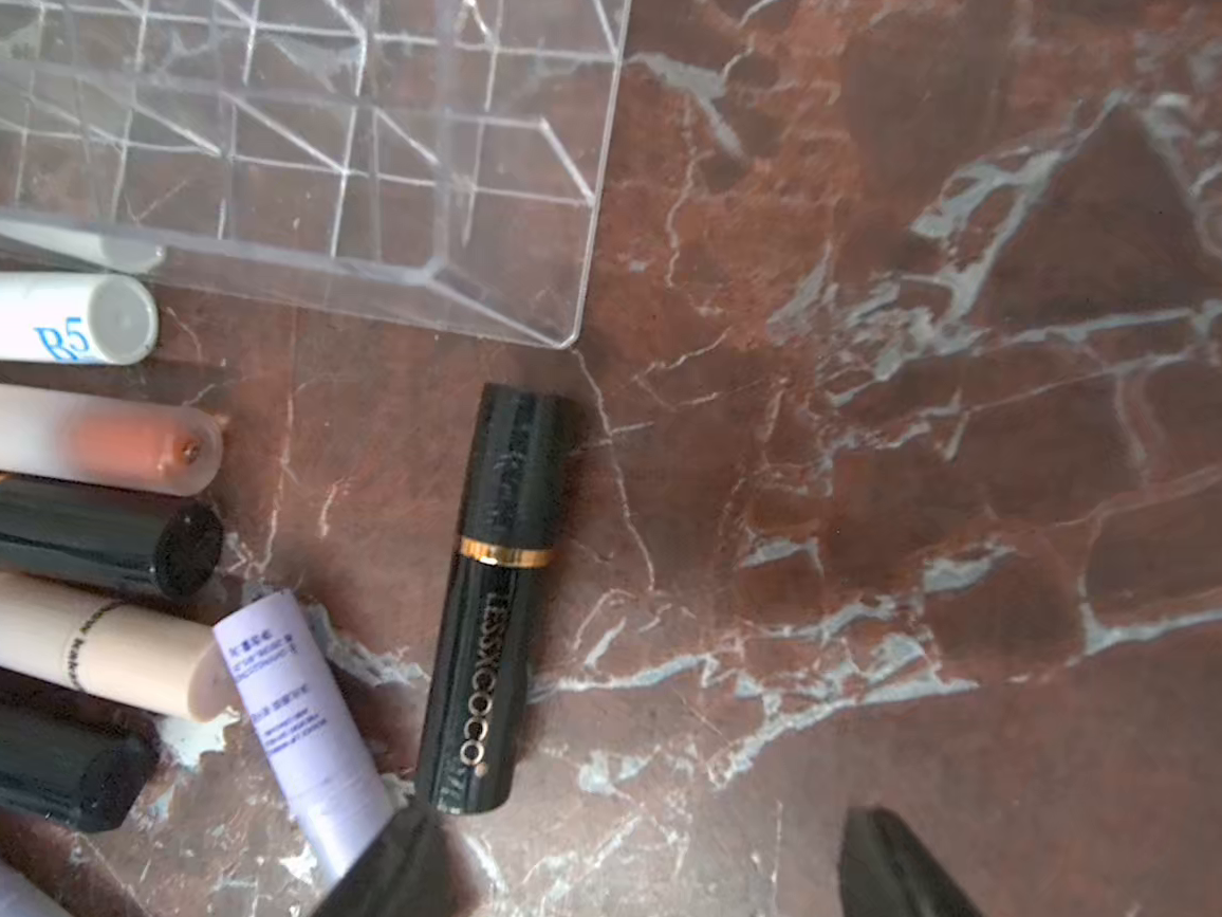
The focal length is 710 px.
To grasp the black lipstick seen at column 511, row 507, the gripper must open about 1.8 centimetres.
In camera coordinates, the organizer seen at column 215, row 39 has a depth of 16.6 centimetres.
